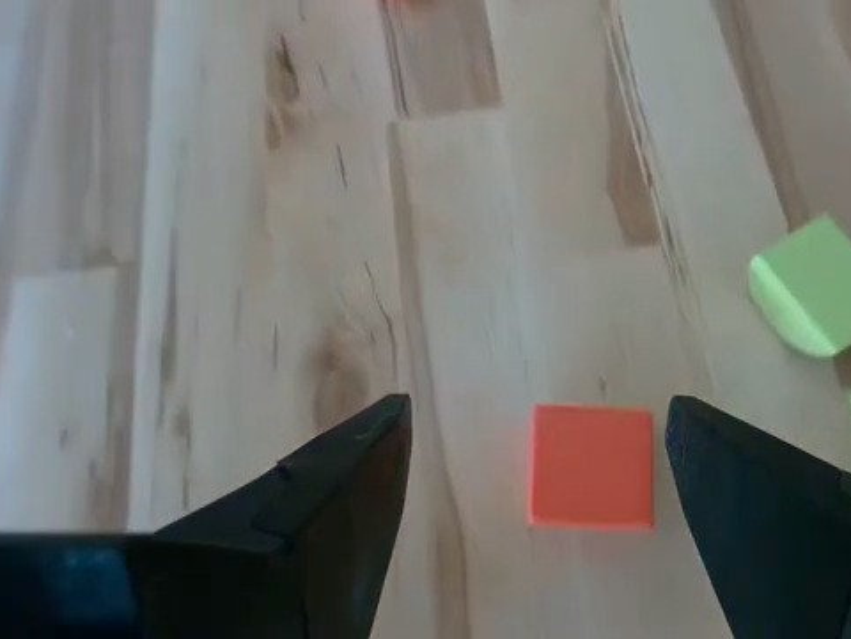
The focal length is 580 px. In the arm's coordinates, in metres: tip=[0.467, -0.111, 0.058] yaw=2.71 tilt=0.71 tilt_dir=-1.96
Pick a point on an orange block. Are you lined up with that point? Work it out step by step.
Orange block: pixel (591, 462)
Going straight down, the gripper lands at: (546, 451)
Gap right in the image ~ 0.010 m
Gap up in the image ~ -0.003 m
Image right, in the arm's axes = (cos(yaw), sin(yaw)) = (cos(2.71), sin(2.71)) = (-0.908, 0.418)
Image up, in the arm's axes = (-sin(yaw), cos(yaw)) = (-0.418, -0.908)
Move = gap right * image right + gap up * image up = 0.010 * (-0.908, 0.418) + (-0.003) * (-0.418, -0.908) = (-0.008, 0.007) m
Target = tip + move = (0.467, -0.111) + (-0.008, 0.007) = (0.459, -0.104) m
Length of the move = sqrt((-0.008)**2 + 0.007**2) = 0.011 m
Lined up (within 0.02 m)? 0.011 < 0.02, so yes
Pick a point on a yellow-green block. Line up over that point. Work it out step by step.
Yellow-green block: pixel (823, 293)
Going straight down, the gripper lands at: (546, 451)
Gap right in the image ~ 0.082 m
Gap up in the image ~ 0.045 m
Image right, in the arm's axes = (cos(yaw), sin(yaw)) = (cos(2.71), sin(2.71)) = (-0.908, 0.418)
Image up, in the arm's axes = (-sin(yaw), cos(yaw)) = (-0.418, -0.908)
Move = gap right * image right + gap up * image up = 0.082 * (-0.908, 0.418) + 0.045 * (-0.418, -0.908) = (-0.093, -0.007) m
Target = tip + move = (0.467, -0.111) + (-0.093, -0.007) = (0.374, -0.118) m
Length of the move = sqrt((-0.093)**2 + (-0.007)**2) = 0.093 m
Already lined up (within 0.02 m)? 0.093 >= 0.02, so no
